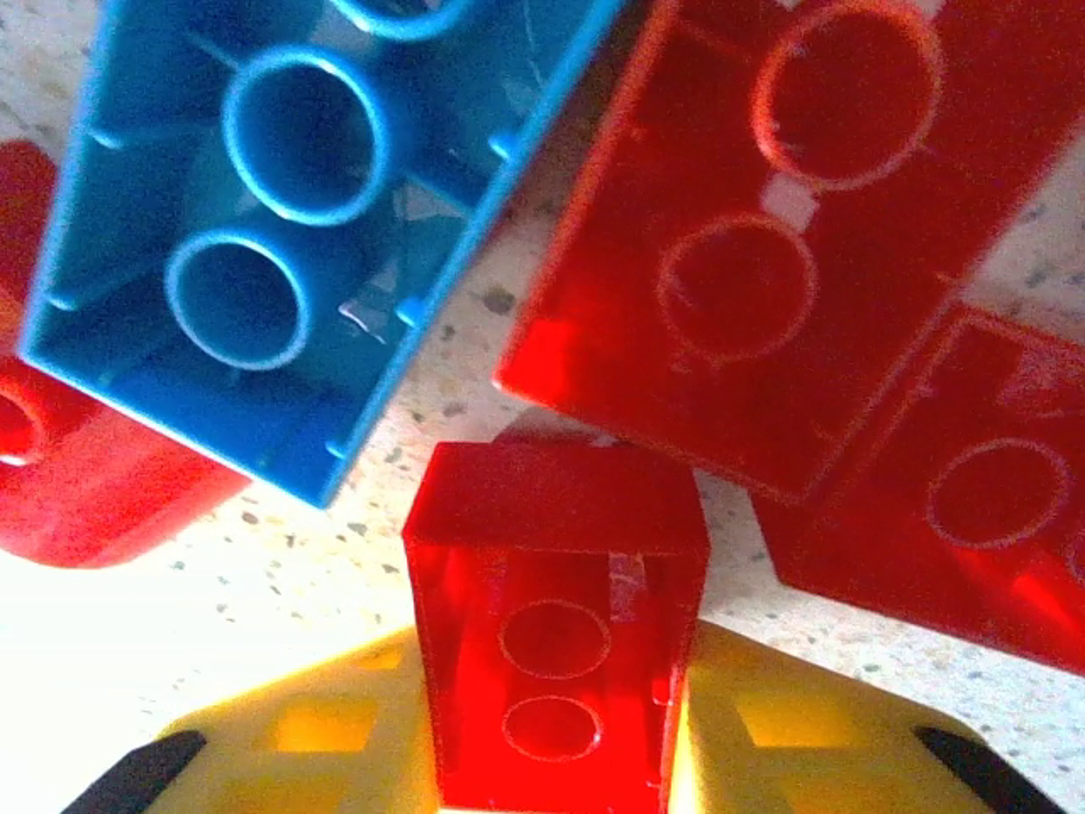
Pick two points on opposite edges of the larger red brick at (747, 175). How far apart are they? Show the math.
True size: about 3.1 cm
Edges: (605, 115), (972, 271)
Apparent size = sqrt((972 - 605)^2 + (271 - 115)^2) = 399 px
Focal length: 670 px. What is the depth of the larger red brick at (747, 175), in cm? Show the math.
Depth = focal length * true size / apparent size = 670 * 3.1 / 399 = 5.2 cm
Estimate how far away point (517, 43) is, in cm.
6.5
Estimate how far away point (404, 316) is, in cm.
5.7
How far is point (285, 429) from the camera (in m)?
0.07
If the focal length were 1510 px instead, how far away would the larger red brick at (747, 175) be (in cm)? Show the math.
Depth = focal length * true size / apparent size = 1510 * 3.1 / 399 = 11.7 cm
